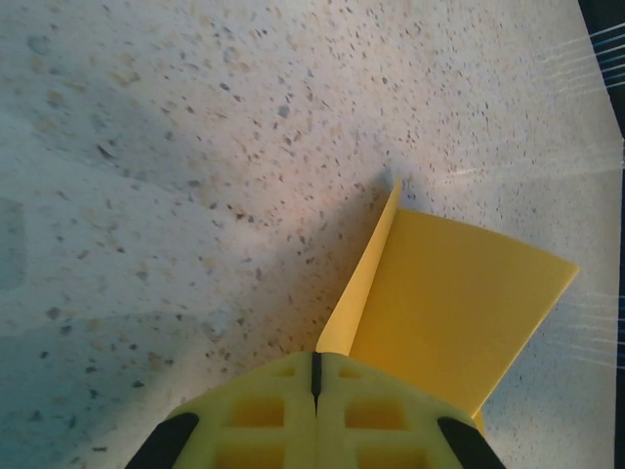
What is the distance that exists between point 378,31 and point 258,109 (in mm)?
80

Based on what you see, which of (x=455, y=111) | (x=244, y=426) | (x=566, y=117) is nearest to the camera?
(x=244, y=426)

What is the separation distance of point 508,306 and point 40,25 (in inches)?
5.81

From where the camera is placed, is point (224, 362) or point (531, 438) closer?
point (224, 362)

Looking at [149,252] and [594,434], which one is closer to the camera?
[149,252]

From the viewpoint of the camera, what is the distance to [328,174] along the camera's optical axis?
0.461 feet

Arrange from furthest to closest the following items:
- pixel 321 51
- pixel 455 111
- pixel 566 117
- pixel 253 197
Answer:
1. pixel 566 117
2. pixel 455 111
3. pixel 321 51
4. pixel 253 197

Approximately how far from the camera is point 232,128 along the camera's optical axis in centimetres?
11.3

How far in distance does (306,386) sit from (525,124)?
0.297 metres

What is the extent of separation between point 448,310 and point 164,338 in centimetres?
9.3

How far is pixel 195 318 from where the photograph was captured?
103mm

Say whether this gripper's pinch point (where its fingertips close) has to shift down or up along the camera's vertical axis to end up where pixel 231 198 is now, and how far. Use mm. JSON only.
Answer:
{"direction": "up", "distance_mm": 45}

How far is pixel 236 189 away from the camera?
0.113m

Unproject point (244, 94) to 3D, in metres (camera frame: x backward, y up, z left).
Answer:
(-0.116, 0.043, 0.021)

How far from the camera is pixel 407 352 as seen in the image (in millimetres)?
135

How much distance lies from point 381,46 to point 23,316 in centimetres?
15.9

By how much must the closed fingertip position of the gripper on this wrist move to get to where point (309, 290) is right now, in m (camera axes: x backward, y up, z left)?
(-0.039, 0.015, 0.002)

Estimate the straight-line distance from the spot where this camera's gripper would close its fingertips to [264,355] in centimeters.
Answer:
3.1

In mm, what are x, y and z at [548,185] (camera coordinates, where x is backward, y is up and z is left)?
(-330, 43, -207)

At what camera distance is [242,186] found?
0.115m

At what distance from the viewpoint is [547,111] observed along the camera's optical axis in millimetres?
333

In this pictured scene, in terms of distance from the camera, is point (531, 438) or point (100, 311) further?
point (531, 438)

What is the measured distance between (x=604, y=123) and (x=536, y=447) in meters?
0.451

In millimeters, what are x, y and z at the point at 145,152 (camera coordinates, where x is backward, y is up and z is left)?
(-95, 20, 42)

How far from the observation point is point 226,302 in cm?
11.0

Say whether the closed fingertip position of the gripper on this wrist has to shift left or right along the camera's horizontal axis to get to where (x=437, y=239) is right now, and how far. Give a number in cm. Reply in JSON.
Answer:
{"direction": "right", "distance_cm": 4.7}

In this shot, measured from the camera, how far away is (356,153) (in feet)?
0.498
